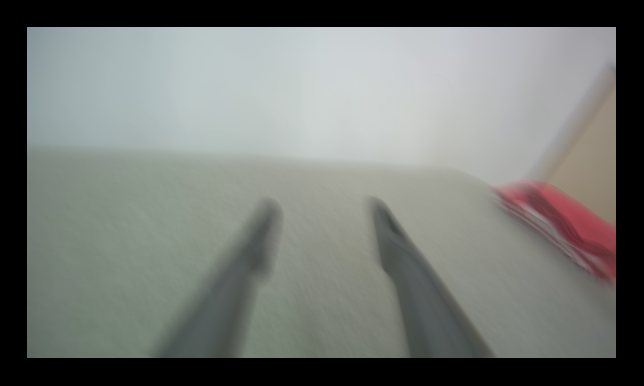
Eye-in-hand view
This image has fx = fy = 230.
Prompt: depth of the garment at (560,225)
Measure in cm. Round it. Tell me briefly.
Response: The depth of the garment at (560,225) is 31 cm.

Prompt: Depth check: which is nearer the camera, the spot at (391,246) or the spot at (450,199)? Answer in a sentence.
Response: Weighing the spot at (391,246) against the spot at (450,199) for camera distance, the nearer is the spot at (391,246).

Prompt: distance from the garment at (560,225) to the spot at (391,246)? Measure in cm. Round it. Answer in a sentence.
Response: The garment at (560,225) and the spot at (391,246) sit about 40 cm from each other.

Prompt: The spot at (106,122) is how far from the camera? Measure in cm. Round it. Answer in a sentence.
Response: Relative to the camera, the spot at (106,122) sits at a depth of 37 cm.

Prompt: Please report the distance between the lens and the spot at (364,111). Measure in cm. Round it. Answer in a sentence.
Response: From where the picture was taken, the spot at (364,111) is about 54 cm away.

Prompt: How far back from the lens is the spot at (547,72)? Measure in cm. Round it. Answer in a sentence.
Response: The camera is separated from the spot at (547,72) by 68 cm.

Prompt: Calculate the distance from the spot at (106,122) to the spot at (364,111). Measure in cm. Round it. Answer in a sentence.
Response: As the crow flies, the spot at (106,122) to the spot at (364,111) is 51 cm.

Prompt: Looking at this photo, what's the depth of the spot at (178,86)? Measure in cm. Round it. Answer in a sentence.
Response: Measured from the camera, the spot at (178,86) is 38 cm away.

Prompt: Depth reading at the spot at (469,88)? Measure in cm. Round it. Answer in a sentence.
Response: The camera sees the spot at (469,88) at a depth of 62 cm.

